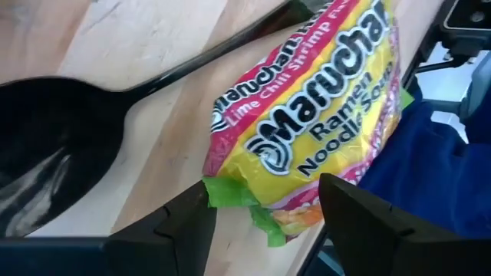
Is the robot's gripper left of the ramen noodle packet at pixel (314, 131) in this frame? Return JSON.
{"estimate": true}
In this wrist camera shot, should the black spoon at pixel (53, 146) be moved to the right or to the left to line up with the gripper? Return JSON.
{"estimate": "right"}
